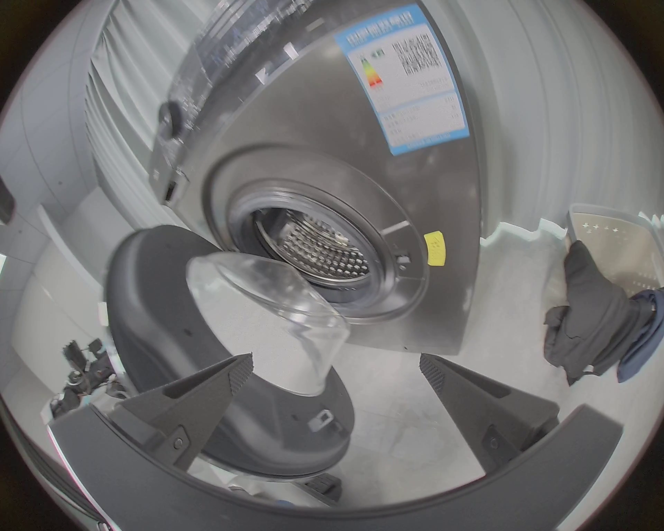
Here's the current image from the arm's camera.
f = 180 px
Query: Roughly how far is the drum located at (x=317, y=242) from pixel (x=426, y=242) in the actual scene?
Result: 0.453 metres
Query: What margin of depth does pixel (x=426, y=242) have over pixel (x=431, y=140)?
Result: 0.079 metres
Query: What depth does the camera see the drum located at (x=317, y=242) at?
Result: 0.615 metres
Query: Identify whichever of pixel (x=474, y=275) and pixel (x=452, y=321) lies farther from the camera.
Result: pixel (x=452, y=321)
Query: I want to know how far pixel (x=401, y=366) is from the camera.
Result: 0.524 metres
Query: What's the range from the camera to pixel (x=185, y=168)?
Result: 0.222 metres
